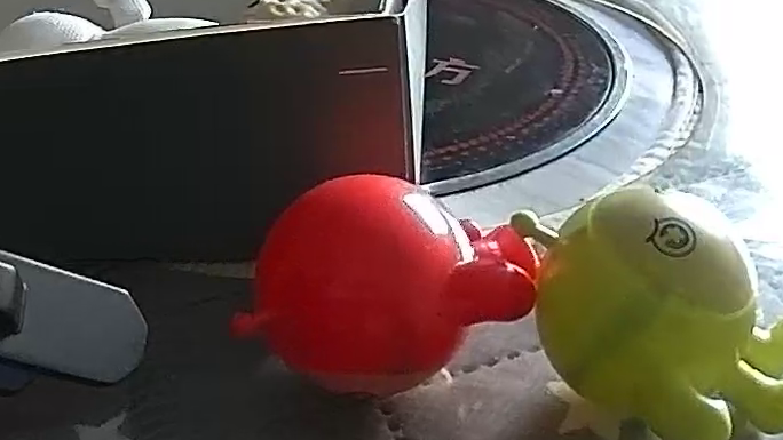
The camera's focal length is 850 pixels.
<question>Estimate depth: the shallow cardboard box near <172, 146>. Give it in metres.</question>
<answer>Its depth is about 0.219 metres.</answer>
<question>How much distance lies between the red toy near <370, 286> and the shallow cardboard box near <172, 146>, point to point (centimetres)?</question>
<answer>About 7.8 centimetres apart.</answer>
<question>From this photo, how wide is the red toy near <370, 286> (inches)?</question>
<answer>My estimate is 1.8 inches.</answer>
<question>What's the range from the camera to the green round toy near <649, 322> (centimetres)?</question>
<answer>It's roughly 15.1 centimetres from the lens.</answer>
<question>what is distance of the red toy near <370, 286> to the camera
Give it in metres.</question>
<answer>0.165 metres or so.</answer>
